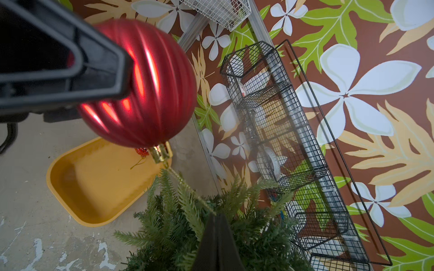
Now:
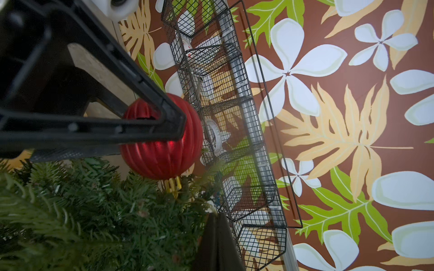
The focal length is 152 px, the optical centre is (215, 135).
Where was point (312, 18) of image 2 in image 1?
[367, 38]
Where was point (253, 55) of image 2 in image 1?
[304, 82]
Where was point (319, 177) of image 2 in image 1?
[407, 205]
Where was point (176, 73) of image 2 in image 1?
[229, 107]
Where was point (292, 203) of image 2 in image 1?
[372, 233]
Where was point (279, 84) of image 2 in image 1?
[337, 106]
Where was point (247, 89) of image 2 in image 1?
[302, 116]
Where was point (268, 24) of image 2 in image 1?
[316, 53]
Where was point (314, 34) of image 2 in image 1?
[372, 53]
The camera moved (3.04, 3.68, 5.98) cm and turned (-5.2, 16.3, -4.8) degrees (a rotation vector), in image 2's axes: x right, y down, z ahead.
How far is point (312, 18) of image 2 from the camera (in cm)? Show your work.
Match in image 1: (367, 38)
Lens distortion: small, but non-square pixels can throw off triangulation
Depth by eye: about 33.9 cm
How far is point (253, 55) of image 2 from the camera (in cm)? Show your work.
Match in image 1: (304, 82)
Lens distortion: small, but non-square pixels can throw off triangulation
Depth by eye: about 40.4 cm
